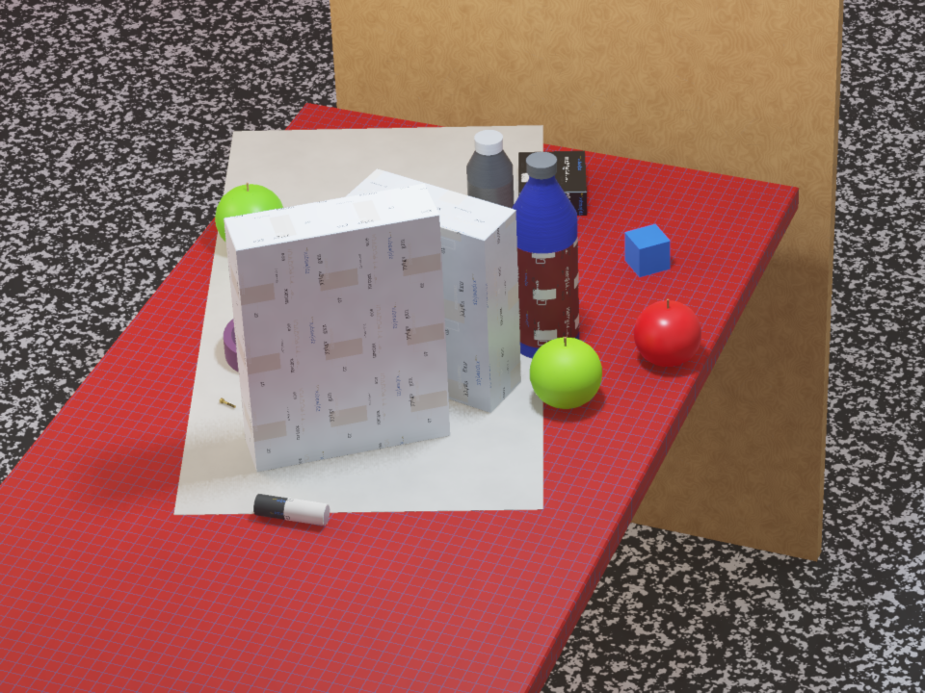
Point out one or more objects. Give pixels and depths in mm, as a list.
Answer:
- battery (291, 509): 2928 mm
- bottle (545, 258): 3066 mm

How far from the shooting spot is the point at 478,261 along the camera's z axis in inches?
116.81

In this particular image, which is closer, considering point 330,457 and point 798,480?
point 330,457

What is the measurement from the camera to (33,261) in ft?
14.507

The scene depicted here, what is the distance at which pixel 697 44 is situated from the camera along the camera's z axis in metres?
3.456

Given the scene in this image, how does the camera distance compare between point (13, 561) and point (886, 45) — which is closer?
point (13, 561)

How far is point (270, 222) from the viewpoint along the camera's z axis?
113.70 inches

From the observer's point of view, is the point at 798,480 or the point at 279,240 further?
the point at 798,480

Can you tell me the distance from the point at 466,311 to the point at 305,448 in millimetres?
205

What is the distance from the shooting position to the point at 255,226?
288.4 centimetres

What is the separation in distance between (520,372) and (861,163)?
5.165 feet

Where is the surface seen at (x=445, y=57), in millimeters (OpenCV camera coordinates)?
(-20, -336, 3591)

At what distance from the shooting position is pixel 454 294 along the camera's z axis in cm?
300.8

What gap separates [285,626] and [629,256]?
25.96 inches

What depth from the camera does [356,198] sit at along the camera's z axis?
2.916m

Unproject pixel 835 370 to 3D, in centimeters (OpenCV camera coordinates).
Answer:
(49.9, 3.2, 414.0)

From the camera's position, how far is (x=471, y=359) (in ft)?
9.983

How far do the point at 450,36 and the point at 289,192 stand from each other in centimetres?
30.5
